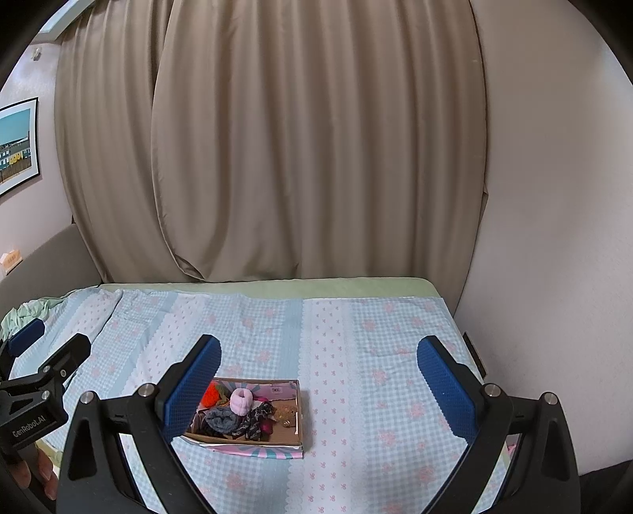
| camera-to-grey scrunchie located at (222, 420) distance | 457 mm. |
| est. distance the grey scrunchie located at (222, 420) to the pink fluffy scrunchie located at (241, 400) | 76 mm. |
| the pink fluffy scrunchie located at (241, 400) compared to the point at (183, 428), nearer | The point at (183, 428). |
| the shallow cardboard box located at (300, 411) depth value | 466 mm. |
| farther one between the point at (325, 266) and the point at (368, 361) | The point at (325, 266). |
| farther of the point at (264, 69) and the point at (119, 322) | The point at (119, 322). |
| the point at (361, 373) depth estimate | 643 mm. |
